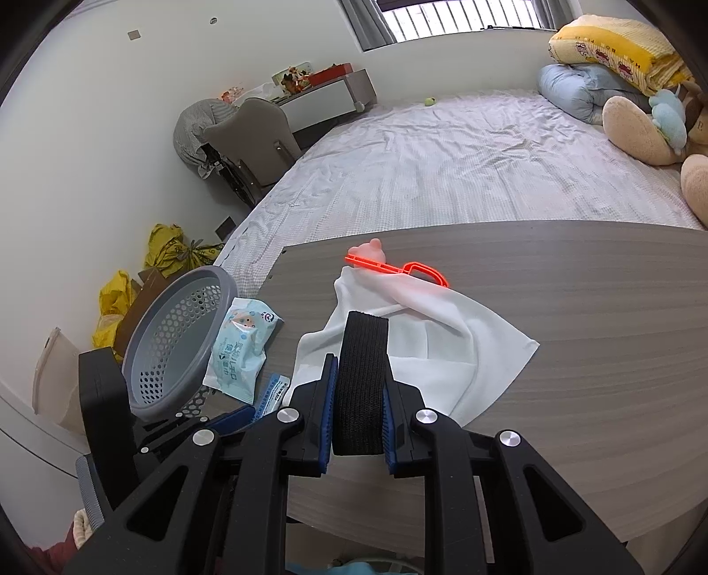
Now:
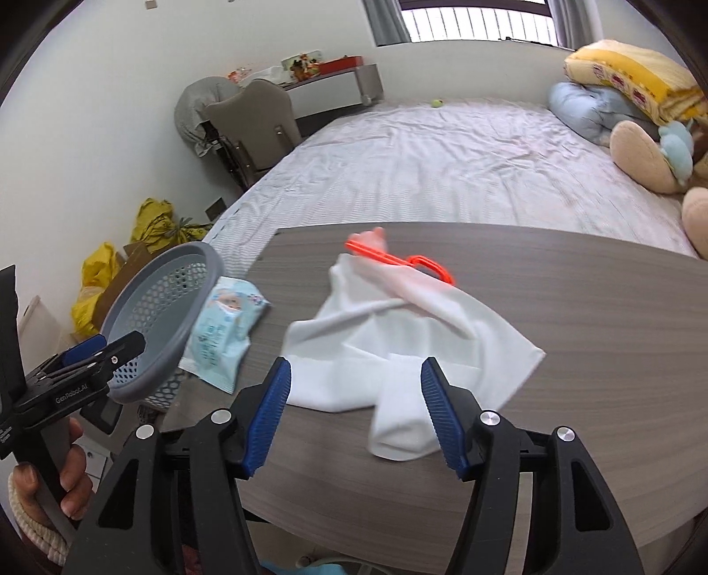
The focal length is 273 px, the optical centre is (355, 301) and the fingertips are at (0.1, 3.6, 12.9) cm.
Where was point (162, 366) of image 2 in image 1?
[187, 384]
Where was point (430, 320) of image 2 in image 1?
[427, 322]
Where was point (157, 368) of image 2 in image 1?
[182, 386]
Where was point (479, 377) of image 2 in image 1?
[475, 373]
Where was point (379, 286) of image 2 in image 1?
[379, 294]
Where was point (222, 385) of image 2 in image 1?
[243, 398]
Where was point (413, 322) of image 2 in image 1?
[411, 326]
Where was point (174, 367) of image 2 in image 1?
[198, 384]
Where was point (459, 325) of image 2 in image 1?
[454, 325]
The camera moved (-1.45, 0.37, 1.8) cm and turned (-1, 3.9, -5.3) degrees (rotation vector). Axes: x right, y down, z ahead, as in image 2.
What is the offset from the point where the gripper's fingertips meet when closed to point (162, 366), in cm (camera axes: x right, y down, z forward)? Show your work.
Match in image 1: (187, 384)
Lens distortion: too large to triangulate
Depth ≈ 22.4 cm
Right of the camera ≈ -19.9 cm
Down from the camera ≈ 6.6 cm
From the fingertips = (right, down, depth) - fingertips = (-19.9, 6.6, 22.4) - (0.1, 3.6, 12.9) = (-20.0, 3.0, 9.5) cm
Would closing now pinch that exact spot? no
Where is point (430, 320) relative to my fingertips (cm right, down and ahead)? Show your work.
Match in image 1: (427, 322)
Lens distortion: small
With the camera's turn undone = (427, 322) rotated by (1, -3.9, 5.3) degrees = (405, 323)
Parallax in x = 405 - 430 = -25 px
Pixels from centre = 405 - 355 = 50 px
Depth = (focal length × move right - pixels from centre × move ahead) / parallax = (273 × (-1.45) - 50 × 1.8) / (-25) = (-395.85 - 90) / (-25) = -485.85 / (-25) = 19.4 cm
Right of the camera ≈ 5.5 cm
Down from the camera ≈ 1.3 cm
From the fingertips = (right, down, depth) - fingertips = (5.5, 1.3, 19.4) - (0.1, 3.6, 12.9) = (5.4, -2.3, 6.5) cm
Would closing now pinch that exact spot? no
